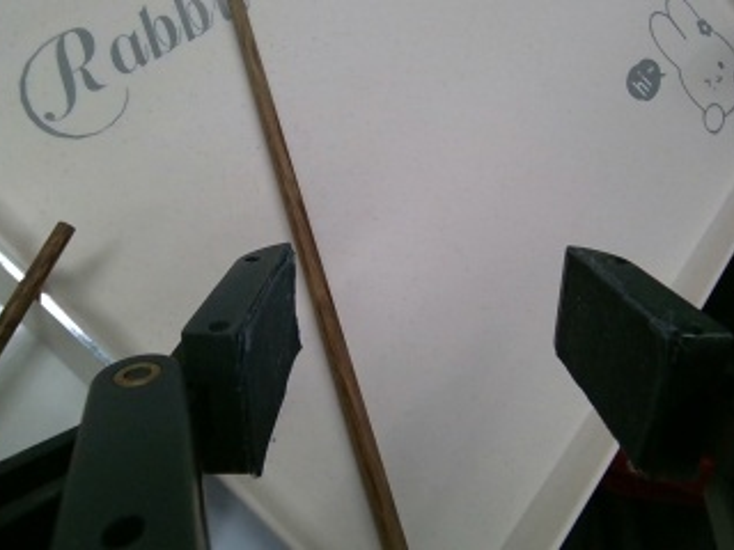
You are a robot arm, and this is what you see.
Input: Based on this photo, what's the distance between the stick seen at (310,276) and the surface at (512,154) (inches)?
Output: 4.1 in.
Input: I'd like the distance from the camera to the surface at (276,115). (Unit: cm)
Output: 17.4 cm.
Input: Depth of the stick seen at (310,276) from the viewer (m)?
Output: 0.164 m.
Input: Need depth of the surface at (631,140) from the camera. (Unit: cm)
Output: 23.8 cm.
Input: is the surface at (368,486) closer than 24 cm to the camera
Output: Yes.
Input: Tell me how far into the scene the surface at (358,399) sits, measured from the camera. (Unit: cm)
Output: 16.0 cm.
